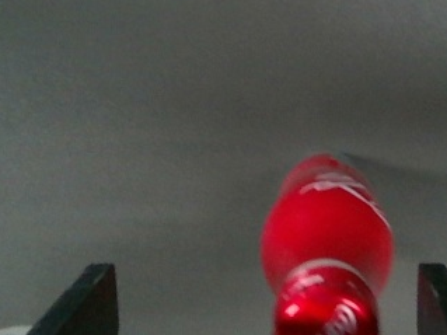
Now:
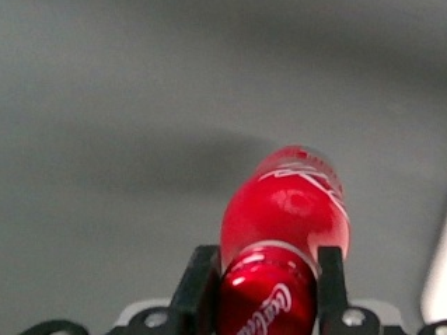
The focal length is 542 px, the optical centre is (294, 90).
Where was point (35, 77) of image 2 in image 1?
[72, 257]
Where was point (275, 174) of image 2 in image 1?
moved
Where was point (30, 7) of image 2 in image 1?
[43, 166]
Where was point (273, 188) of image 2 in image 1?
moved
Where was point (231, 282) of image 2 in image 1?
moved
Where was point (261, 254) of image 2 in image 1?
moved
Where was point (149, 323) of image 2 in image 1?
on the gripper
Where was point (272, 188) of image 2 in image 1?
moved
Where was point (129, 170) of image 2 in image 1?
out of view
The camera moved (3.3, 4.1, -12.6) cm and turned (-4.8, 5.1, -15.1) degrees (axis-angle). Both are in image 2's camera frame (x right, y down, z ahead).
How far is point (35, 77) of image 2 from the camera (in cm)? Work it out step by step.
Match in image 1: (72, 257)
Lens distortion: small
Corrected for the turn = (72, 257) rotated by (4.8, -5.1, 15.1) degrees = (-13, 144)
Disparity in y = 144 - 77 = 67 px
Pixels from centre = 144 - 90 = 54 px
Depth = (focal length · move down - pixels from centre · move ahead) / disparity = (542 · 4.1 - 54 · (-12.6)) / 67 = (2222.2 - (-680.4)) / 67 = 2902.6 / 67 = 43.3 cm
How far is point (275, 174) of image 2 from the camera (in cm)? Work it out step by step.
Match in image 1: it moved, so can't triangulate
Depth by eye ≈ 18.8 cm
